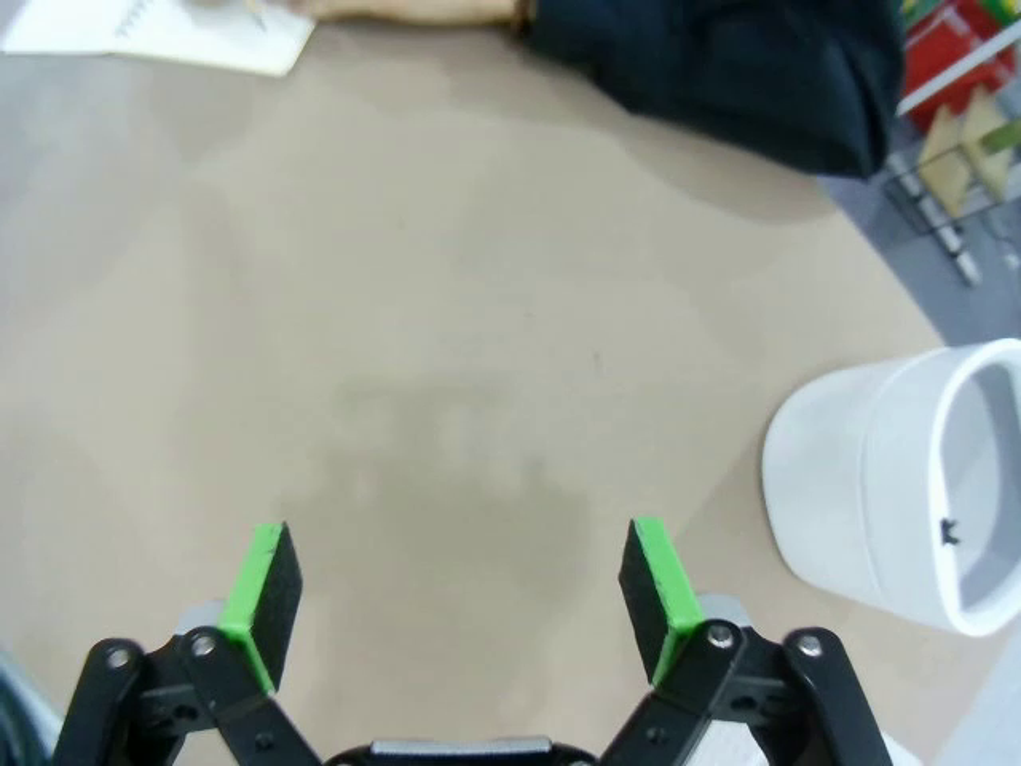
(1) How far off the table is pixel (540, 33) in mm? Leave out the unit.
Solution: 22
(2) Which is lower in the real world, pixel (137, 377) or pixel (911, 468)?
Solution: pixel (137, 377)
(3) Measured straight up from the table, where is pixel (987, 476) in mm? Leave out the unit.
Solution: 81
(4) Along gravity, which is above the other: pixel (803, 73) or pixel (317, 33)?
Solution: pixel (803, 73)
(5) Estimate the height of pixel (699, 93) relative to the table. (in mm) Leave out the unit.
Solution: 29
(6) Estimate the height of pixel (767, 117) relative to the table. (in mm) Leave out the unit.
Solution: 38
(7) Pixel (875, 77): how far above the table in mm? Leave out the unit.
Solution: 76
